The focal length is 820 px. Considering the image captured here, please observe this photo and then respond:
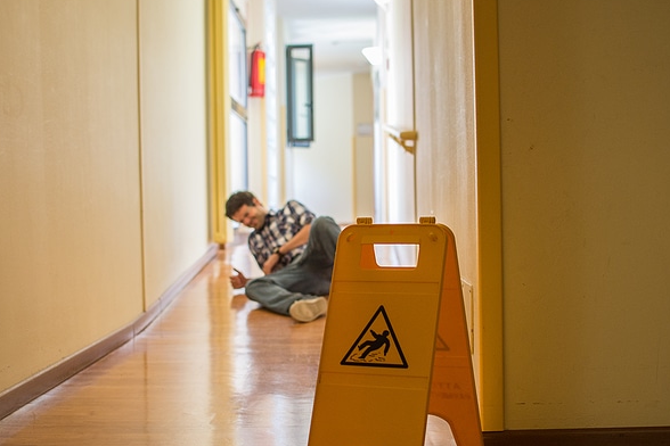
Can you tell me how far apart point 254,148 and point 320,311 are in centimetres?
611

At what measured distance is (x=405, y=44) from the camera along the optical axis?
4.54 metres

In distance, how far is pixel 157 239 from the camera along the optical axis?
4.45 m

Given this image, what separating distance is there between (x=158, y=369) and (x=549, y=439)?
154 cm

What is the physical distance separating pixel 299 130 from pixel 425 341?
11342 mm

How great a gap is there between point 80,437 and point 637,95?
5.24 ft

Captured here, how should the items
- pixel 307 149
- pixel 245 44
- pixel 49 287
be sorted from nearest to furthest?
pixel 49 287 < pixel 245 44 < pixel 307 149

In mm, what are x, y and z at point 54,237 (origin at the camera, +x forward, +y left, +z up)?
(2701, 942, -48)

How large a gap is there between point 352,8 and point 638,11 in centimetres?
974

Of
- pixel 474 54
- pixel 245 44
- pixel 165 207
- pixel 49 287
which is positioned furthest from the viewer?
pixel 245 44

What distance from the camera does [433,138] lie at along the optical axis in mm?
2962

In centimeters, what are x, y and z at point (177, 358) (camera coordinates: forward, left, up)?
(310, 61, -52)

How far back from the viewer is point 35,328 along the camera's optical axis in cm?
251

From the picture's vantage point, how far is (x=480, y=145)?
1856 millimetres

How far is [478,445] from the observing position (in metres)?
1.80

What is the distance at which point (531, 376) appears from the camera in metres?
1.88

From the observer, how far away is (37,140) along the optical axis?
2578 mm

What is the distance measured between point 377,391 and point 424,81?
1.97 meters

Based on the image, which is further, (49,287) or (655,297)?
(49,287)

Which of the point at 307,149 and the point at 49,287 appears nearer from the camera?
the point at 49,287

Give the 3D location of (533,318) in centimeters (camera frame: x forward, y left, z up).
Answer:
(188, -45, -22)

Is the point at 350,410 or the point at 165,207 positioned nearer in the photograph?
the point at 350,410

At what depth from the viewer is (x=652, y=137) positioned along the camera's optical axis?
189cm
